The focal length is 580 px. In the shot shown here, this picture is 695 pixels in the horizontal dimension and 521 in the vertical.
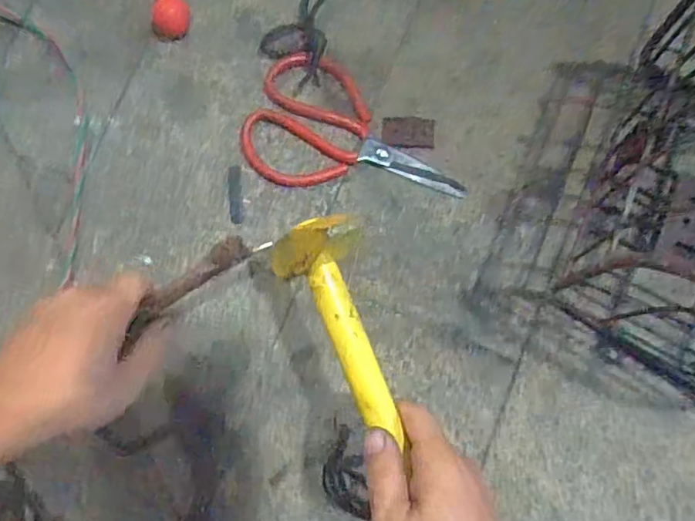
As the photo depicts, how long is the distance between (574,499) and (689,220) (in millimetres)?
257

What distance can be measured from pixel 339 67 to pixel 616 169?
0.258 meters

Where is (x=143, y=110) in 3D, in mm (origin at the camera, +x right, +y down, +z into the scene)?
(-171, -126, 483)

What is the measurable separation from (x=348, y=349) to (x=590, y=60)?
360 millimetres

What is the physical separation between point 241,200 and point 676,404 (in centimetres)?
40.6

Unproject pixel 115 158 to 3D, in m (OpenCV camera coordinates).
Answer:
(-0.192, -0.085, 0.477)

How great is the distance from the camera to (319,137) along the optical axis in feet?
1.627

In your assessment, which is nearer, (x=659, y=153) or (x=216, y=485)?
(x=216, y=485)

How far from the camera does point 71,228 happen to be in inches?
18.42

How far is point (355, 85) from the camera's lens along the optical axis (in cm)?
50.0

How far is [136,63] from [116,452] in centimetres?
31.9

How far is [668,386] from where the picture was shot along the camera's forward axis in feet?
1.667

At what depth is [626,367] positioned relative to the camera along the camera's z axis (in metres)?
0.500

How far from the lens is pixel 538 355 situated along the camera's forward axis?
0.501 meters

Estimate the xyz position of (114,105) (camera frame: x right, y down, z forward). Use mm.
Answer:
(-194, -129, 479)

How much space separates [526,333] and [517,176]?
0.444 feet

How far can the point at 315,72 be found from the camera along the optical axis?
1.627 ft

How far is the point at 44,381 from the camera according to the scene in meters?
0.306

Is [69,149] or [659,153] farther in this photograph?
[659,153]

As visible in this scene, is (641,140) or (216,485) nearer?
(216,485)

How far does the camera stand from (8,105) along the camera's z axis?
47.1 cm
